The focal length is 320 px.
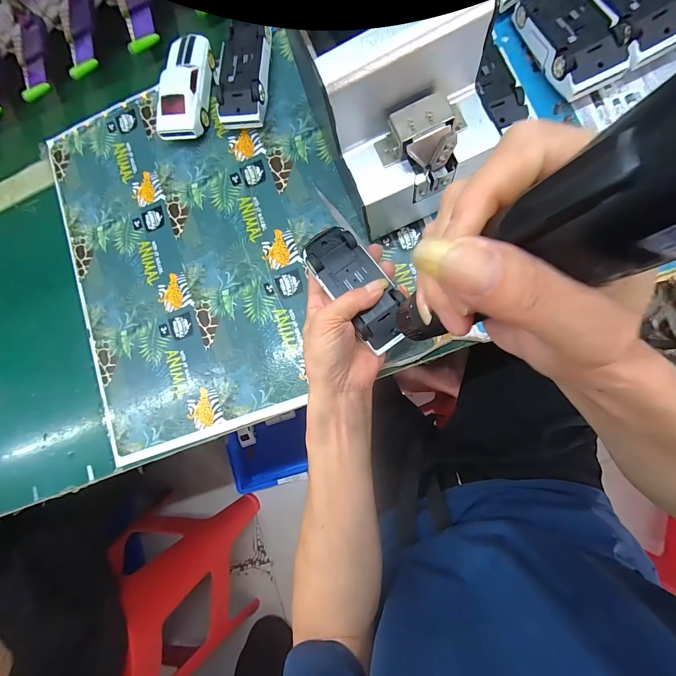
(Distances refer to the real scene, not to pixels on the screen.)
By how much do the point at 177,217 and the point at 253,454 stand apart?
2.992 ft

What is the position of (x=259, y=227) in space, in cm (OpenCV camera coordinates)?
(-9.2, -13.0, 37.3)

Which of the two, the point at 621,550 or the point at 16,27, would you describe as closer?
the point at 621,550

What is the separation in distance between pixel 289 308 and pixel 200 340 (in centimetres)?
11.4

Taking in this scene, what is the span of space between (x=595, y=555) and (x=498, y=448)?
0.440 ft

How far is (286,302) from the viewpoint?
361 mm

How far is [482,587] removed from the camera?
0.931 feet

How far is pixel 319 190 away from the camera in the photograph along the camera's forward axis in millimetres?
364

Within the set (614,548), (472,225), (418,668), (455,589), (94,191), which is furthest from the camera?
(94,191)

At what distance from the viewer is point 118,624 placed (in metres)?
0.605

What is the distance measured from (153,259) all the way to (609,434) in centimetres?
47.6

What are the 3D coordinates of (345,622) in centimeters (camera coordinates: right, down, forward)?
(0.7, 26.1, 29.1)

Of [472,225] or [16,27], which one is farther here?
[16,27]

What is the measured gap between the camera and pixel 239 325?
36.7cm

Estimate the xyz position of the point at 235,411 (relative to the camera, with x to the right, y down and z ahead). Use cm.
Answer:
(-11.6, 8.3, 35.8)

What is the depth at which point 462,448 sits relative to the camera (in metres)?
0.435

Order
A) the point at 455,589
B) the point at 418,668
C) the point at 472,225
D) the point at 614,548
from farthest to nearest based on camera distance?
the point at 614,548 → the point at 455,589 → the point at 418,668 → the point at 472,225

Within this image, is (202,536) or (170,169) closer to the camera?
(170,169)

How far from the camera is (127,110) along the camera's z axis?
42.0 cm

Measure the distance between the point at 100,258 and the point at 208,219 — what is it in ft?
0.516

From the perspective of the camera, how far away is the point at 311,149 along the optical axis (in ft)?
1.220

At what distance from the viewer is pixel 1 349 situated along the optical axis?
1.397ft

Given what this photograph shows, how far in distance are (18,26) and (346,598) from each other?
812mm
